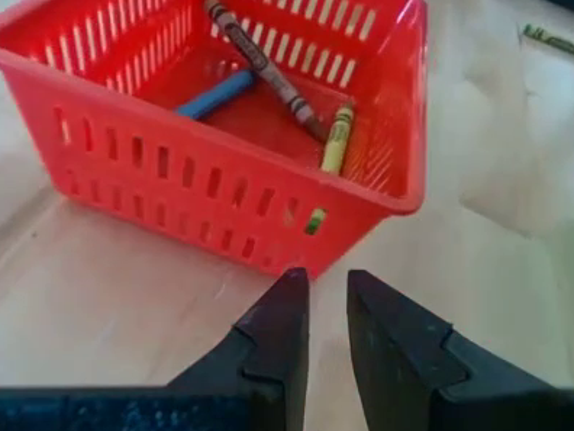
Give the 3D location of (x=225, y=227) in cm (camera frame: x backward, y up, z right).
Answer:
(-13.7, -0.3, -1.8)

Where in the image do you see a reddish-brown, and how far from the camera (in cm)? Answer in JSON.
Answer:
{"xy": [261, 64], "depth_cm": 21.0}

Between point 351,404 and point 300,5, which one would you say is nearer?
point 351,404

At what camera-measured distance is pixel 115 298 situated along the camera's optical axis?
0.136m

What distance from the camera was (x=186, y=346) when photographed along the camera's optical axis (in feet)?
0.433

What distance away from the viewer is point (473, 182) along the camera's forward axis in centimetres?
22.8

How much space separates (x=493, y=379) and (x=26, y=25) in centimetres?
13.2

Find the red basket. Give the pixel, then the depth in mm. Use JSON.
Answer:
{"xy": [212, 103], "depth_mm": 196}

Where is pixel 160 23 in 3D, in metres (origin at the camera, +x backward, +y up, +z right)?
(-0.194, 0.080, -0.053)

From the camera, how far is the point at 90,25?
5.76 inches

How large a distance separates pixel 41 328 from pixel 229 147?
71 mm

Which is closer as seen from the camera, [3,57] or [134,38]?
[3,57]

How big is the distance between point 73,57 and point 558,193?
233mm

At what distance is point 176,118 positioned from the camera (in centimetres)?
10.6

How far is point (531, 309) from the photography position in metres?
0.181

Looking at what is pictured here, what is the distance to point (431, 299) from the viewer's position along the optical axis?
17.0 centimetres

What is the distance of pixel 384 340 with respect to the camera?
78 millimetres

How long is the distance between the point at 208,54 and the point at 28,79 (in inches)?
5.26

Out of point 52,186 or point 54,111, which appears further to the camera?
point 52,186
